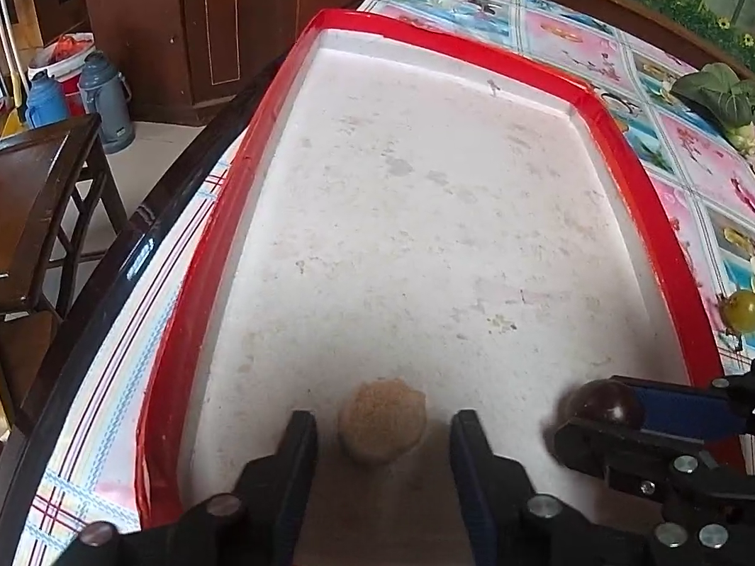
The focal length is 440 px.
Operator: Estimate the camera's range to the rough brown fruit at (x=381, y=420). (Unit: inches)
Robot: Roughly 4.4 in.
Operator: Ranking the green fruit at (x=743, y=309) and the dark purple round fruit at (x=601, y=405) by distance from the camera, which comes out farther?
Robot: The green fruit.
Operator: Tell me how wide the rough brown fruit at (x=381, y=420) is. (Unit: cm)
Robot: Roughly 2.4 cm.
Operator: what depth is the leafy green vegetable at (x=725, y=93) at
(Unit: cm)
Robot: Roughly 33.1 cm.
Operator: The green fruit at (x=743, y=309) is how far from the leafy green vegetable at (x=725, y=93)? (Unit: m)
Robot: Roughly 0.340 m.
